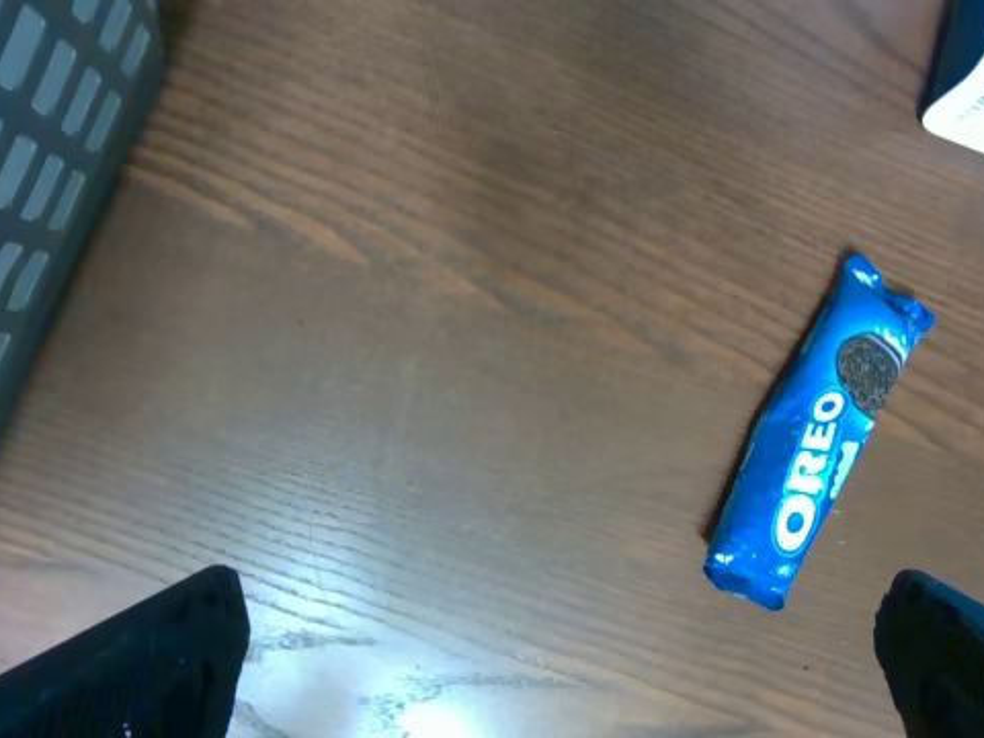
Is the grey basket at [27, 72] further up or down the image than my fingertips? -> up
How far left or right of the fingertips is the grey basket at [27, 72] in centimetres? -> left by 17.4 cm
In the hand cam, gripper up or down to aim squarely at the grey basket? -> up
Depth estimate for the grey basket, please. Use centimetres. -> about 21.7 cm
